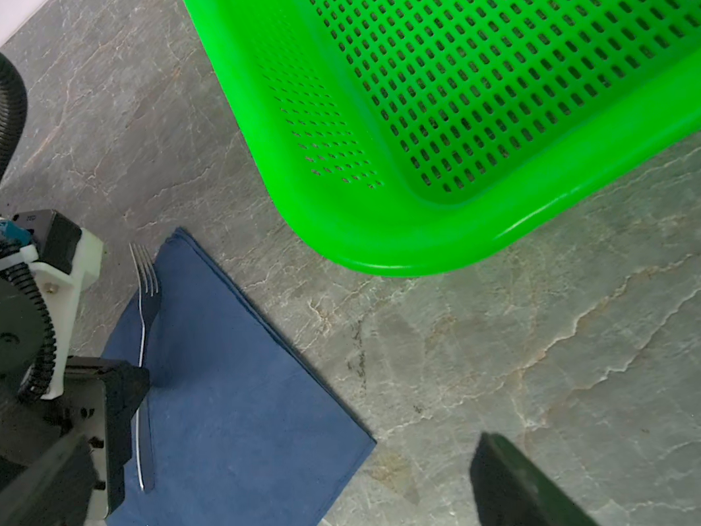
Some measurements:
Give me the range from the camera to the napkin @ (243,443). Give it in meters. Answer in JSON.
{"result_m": 0.29}

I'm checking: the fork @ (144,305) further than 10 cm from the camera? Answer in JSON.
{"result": true}

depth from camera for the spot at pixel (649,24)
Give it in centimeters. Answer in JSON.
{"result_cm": 22}

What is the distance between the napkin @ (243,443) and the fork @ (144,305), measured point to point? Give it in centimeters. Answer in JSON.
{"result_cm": 13}

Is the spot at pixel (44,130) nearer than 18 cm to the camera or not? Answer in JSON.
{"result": false}

